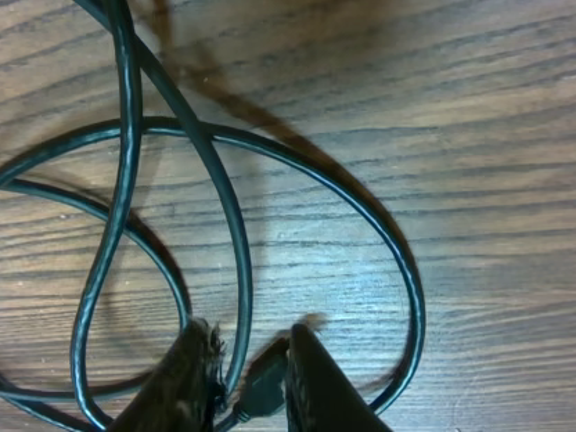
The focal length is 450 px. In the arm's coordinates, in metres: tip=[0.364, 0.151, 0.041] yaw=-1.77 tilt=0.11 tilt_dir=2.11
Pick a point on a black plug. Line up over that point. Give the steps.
Black plug: pixel (262, 384)
Where the gripper would land: (273, 220)
Offset right in the image ≈ -0.003 m
Offset up in the image ≈ -0.068 m
Image right, in the arm's axes = (cos(yaw), sin(yaw)) = (cos(-1.77), sin(-1.77)) = (-0.198, -0.980)
Image up, in the arm's axes = (-sin(yaw), cos(yaw)) = (0.980, -0.198)
Move = offset right × image right + offset up × image up = -0.003 × (-0.198, -0.980) + (-0.068) × (0.980, -0.198) = (-0.066, 0.016) m
Target = tip + move = (0.364, 0.151) + (-0.066, 0.016) = (0.298, 0.167) m
Length of the move = √((-0.066)² + 0.016²) = 0.068 m
Lined up before the move (within 0.02 m)? 0.068 ≥ 0.02, so no
